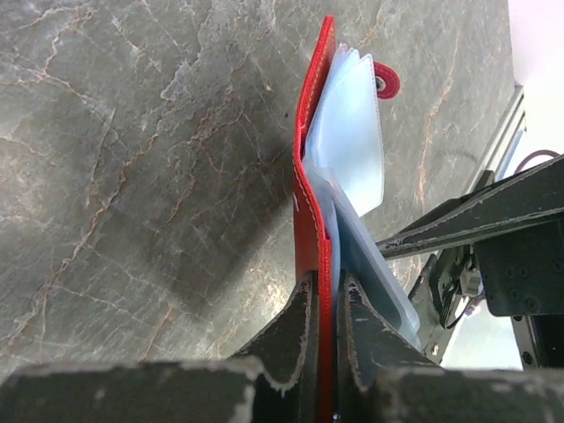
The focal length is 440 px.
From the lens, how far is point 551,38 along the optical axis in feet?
1.811

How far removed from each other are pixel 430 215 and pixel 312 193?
0.093 meters

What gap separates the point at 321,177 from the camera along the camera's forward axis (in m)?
0.140

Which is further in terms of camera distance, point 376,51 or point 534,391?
point 376,51

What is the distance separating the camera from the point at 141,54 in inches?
6.75

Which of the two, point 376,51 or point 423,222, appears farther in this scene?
point 376,51

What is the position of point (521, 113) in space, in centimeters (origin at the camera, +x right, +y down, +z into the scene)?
(36.6, -15.1, 62.8)

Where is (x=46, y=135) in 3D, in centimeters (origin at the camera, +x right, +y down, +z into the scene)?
(-7.5, -2.4, 15.0)

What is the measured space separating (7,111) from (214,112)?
7.9 cm

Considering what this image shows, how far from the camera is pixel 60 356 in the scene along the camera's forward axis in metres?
0.158

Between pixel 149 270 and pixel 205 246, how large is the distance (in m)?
0.029

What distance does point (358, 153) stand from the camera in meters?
0.156

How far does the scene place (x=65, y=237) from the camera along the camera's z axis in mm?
156

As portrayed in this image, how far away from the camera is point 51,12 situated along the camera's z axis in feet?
0.486

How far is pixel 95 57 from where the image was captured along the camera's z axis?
0.521 feet

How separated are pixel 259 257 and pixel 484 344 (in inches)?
19.21

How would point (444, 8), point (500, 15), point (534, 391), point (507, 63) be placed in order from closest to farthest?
point (534, 391) → point (444, 8) → point (500, 15) → point (507, 63)

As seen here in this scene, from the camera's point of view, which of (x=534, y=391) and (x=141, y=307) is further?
(x=141, y=307)

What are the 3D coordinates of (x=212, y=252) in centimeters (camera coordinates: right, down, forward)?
(-3.1, 1.9, 20.3)

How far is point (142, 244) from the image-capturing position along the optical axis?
0.178m

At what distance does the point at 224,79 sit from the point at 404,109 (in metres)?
0.183

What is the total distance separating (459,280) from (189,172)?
1.117ft

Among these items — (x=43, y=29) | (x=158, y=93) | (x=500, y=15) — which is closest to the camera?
(x=43, y=29)
